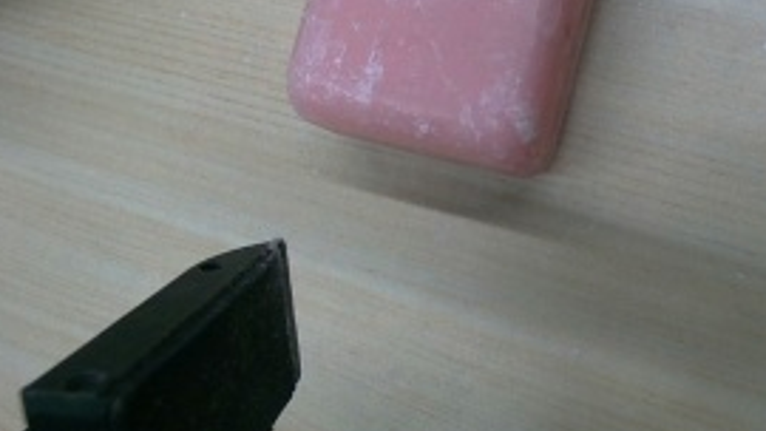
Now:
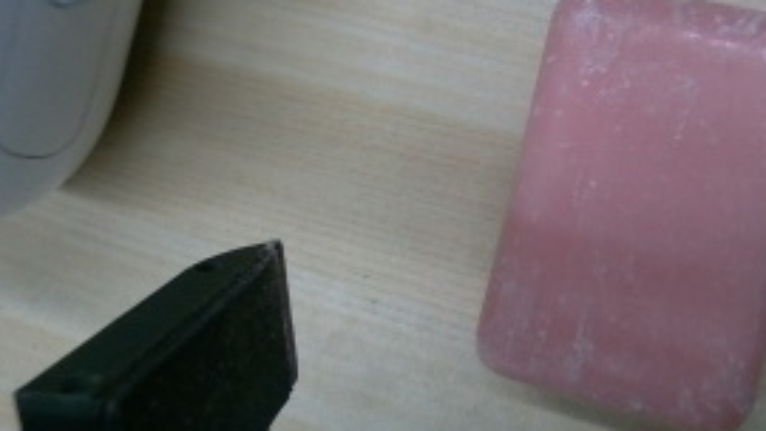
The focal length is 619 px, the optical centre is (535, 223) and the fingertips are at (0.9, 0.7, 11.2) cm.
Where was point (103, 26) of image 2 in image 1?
out of view
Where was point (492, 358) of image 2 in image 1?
[295, 91]
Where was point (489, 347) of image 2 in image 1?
[293, 81]
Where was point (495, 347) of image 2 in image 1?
[297, 79]
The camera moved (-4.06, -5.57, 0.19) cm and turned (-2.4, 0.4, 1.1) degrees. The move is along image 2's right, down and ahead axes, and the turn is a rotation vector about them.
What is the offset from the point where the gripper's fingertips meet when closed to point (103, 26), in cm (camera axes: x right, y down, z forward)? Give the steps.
In image 1: out of view, so can't triangulate
Depth ≈ 13.1 cm
Right of the camera = (x − centre x) × depth / focal length = (103 − 535) × 13.1 / 619 = -9.1 cm
Down from the camera = (y − centre y) × depth / focal length = (26 − 223) × 13.1 / 619 = -4.2 cm
From the fingertips = (right, down, depth) − fingertips = (-9.1, -4.2, 13.1) − (0.9, 0.7, 11.2) = (-10.0, -4.9, 1.9) cm
Would the fingertips close on that exact spot? no
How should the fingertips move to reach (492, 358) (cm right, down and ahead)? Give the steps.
In image 1: (295, 91)
Lens distortion: small
Without the rotation = (295, 91) rotated by (2.4, -0.4, -1.1) degrees = (285, 68)
Parallax in y = 68 − 358 = -290 px
Pixels from centre = 68 − 223 = -155 px
Depth = (focal length × move down − pixels from centre × move ahead) / parallax = (619 × (-5.57) − (-155) × 0.19) / (-290) = (-3447.83 − (-29.45)) / (-290) = -3418.38 / (-290) = 11.8 cm
Right of the camera = (x − centre x) × depth / focal length = (492 − 535) × 11.8 / 619 = -0.8 cm
Down from the camera = (y − centre y) × depth / focal length = (358 − 223) × 11.8 / 619 = 2.6 cm
From the fingertips = (right, down, depth) − fingertips = (-0.8, 2.6, 11.8) − (0.9, 0.7, 11.2) = (-1.7, 1.9, 0.6) cm
Would the fingertips close on that exact spot? no
